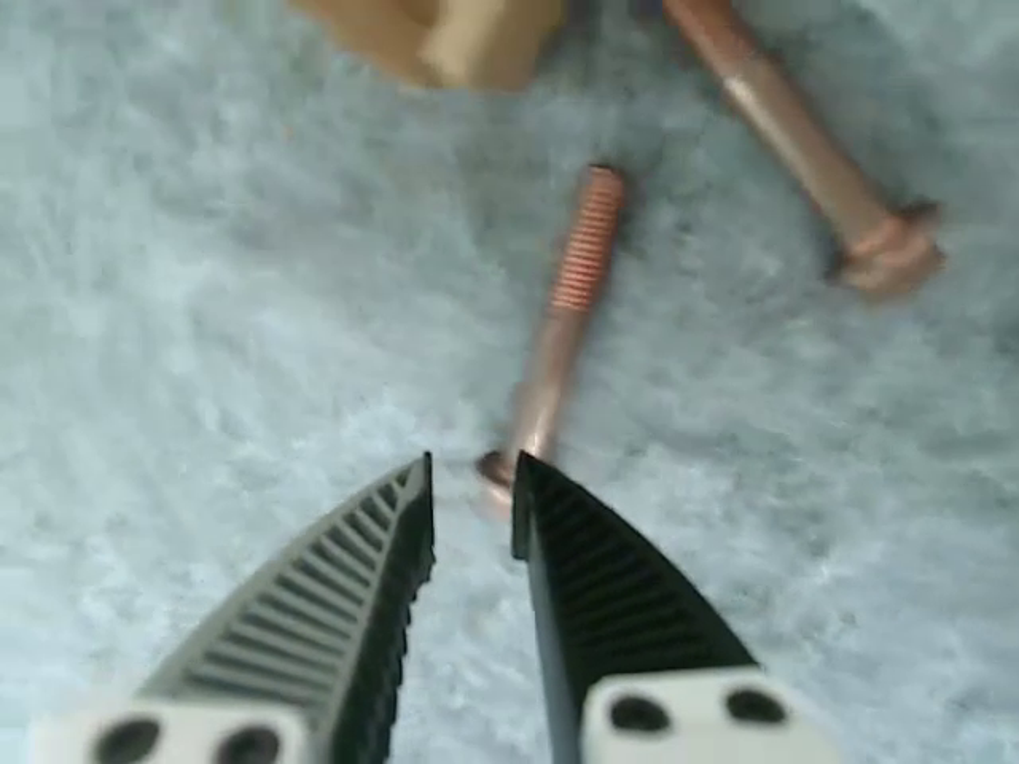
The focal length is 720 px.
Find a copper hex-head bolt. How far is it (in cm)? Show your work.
Position in the image: (581, 271)
Edges: (497, 505), (621, 176)
Size in pixels = sqrt((621 - 497)^2 + (505 - 176)^2) = 352 px
Real size: about 8.1 cm
Distance from the camera = focal length * real size / size in pixels = 720 * 8.1 / 352 = 16.6 cm
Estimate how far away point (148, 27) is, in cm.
16.3
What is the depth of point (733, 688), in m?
0.08
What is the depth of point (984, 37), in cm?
12.9
